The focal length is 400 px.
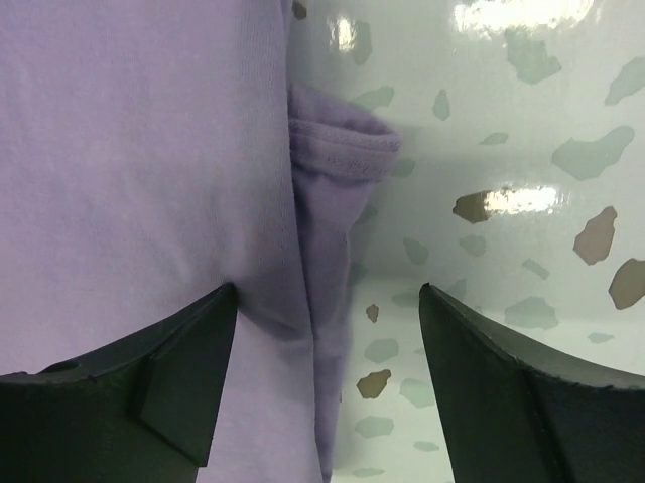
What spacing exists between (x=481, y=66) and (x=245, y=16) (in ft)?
0.22

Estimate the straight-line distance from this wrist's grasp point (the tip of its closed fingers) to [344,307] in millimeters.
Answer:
11

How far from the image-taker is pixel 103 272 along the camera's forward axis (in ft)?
0.52

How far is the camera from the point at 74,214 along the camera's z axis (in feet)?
0.49

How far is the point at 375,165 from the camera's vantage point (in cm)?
12.3

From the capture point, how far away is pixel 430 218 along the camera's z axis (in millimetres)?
138

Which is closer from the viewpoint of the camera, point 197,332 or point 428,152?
point 197,332

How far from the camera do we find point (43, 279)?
165mm

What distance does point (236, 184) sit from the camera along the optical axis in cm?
12.9

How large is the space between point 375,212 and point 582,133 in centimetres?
6.8

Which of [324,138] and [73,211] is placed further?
[73,211]

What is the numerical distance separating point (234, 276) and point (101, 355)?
2.58 inches

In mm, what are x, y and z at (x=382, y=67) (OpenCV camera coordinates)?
(16, -54, 119)

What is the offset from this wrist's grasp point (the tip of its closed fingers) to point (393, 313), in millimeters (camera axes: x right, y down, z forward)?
(26, 8, 8)

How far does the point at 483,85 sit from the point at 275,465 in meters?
0.19

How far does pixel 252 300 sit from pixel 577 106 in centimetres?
12.3

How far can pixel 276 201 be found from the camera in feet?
0.42

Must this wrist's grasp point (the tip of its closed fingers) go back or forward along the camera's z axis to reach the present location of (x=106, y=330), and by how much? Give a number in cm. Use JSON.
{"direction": "forward", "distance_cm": 2.4}

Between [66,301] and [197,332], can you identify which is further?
[66,301]

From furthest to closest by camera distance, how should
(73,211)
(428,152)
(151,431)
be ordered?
(73,211) → (428,152) → (151,431)

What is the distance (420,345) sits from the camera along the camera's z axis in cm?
16.3

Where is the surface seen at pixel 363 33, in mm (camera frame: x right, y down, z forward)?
(10, -63, 115)

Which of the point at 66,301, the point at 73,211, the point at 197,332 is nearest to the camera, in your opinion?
the point at 197,332

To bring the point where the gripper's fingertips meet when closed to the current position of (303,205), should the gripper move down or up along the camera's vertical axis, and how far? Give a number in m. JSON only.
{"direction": "up", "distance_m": 0.032}

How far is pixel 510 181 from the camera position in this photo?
12.8 cm

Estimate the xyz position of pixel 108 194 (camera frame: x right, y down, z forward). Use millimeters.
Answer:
(-81, -19, 143)

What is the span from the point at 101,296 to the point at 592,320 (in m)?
0.20
